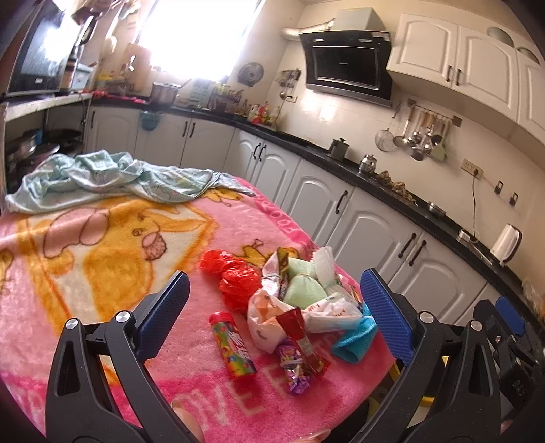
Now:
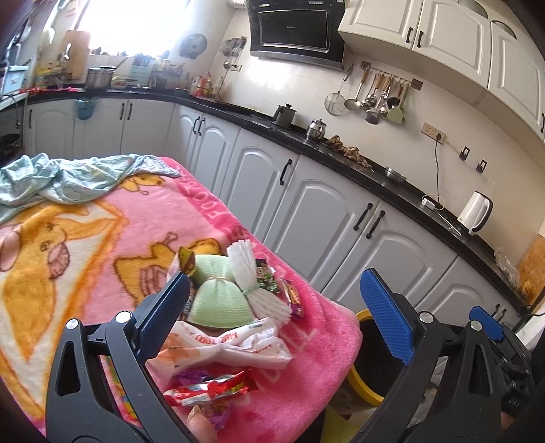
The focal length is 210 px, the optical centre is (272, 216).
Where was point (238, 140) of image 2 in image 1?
[298, 169]
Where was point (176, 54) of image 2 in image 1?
[235, 80]
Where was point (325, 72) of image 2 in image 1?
[375, 108]
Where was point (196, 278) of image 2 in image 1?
[289, 272]
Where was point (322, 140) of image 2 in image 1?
[373, 174]
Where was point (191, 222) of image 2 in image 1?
[272, 233]
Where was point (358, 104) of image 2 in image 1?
[405, 141]
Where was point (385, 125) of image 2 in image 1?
[429, 161]
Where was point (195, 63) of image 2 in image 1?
[253, 90]
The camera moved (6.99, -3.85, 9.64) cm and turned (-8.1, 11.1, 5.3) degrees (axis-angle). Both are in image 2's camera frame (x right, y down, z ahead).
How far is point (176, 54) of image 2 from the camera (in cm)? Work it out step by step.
In image 1: (235, 80)
Lens distortion: too large to triangulate
Depth ~ 148.0 cm
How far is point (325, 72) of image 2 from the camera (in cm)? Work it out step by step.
In image 1: (375, 108)
Lens distortion: too large to triangulate
Depth ~ 121.5 cm
